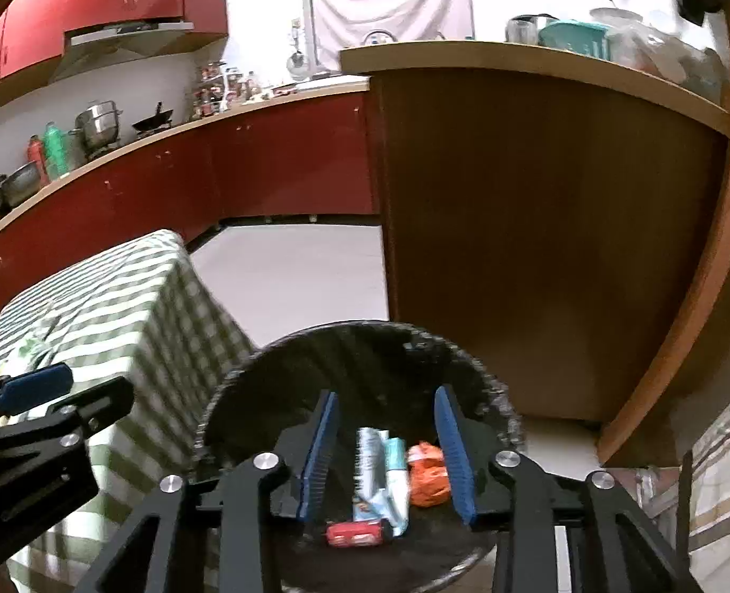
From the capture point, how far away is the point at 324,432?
0.090m

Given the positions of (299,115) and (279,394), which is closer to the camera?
(279,394)

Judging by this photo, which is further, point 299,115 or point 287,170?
point 287,170

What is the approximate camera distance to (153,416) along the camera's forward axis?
181 mm

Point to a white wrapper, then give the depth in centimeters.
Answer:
(369,466), 24.3 centimeters

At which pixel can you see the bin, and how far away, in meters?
(360, 365), 0.282 meters

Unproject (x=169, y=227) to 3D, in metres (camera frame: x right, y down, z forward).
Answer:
(-1.093, -0.400, 1.568)

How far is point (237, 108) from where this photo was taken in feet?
5.028

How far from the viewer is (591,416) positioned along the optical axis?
0.589 meters

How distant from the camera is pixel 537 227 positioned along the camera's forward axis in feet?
1.378

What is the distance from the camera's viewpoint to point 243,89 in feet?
5.847

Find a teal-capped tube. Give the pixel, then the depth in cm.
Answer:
(395,471), 24.5 cm

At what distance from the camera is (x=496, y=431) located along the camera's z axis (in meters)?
0.195

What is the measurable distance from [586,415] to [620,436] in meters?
0.106

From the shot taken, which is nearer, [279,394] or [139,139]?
[279,394]

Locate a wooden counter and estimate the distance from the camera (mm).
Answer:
(540, 226), 417 mm

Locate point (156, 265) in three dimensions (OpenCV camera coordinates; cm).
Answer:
(-22.6, -3.7, 30.2)

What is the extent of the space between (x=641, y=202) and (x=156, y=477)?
60.7 centimetres

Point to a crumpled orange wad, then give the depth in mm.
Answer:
(427, 475), 231 mm

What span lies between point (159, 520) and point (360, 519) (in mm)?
218

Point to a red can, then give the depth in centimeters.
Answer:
(355, 533), 20.5 centimeters

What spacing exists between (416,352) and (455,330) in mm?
341

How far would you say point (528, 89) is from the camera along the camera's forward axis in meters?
0.315
